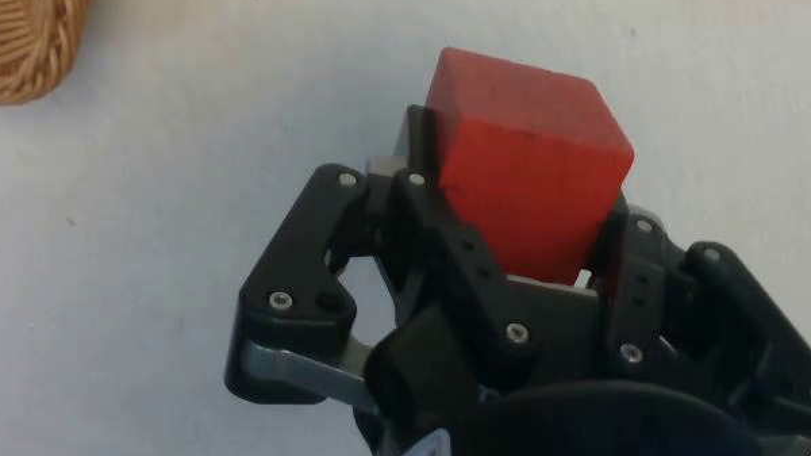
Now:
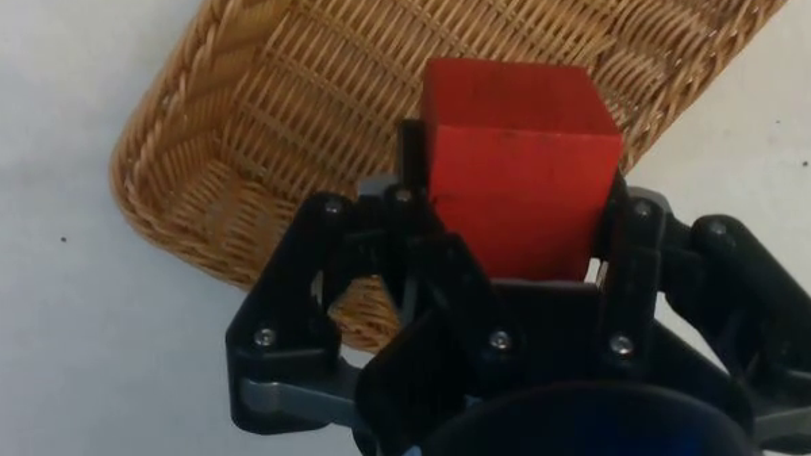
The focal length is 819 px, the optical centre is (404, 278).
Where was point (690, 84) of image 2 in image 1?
out of view
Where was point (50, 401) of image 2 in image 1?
out of view
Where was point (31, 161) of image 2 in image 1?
out of view
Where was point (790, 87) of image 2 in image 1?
out of view
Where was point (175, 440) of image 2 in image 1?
out of view
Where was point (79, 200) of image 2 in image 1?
out of view
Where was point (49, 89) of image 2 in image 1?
out of view
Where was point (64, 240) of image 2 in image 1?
out of view
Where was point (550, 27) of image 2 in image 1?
out of view
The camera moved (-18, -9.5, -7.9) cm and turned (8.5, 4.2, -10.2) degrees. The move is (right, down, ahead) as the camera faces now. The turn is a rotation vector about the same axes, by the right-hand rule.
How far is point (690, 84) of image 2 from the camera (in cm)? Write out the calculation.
In image 1: out of view, so can't triangulate
Depth ≈ 34.7 cm
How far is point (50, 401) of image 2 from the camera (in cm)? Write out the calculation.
In image 1: out of view, so can't triangulate
Depth ≈ 48.1 cm
